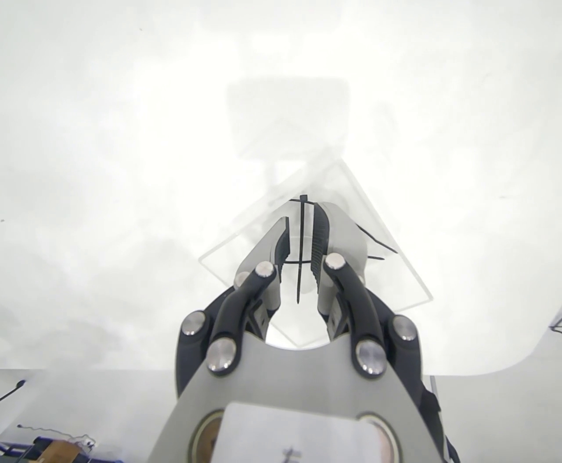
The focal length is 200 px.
Q: Which has more distance from the camera: the spot at (286, 129) or the spot at (117, 224)?
A: spot at (117, 224)
Q: From the camera's point of view, is the spot at (495, 50) or the spot at (166, 137) farther away?
A: spot at (166, 137)
Q: From the camera, how far is the spot at (240, 23) in centimetres?
A: 9.5
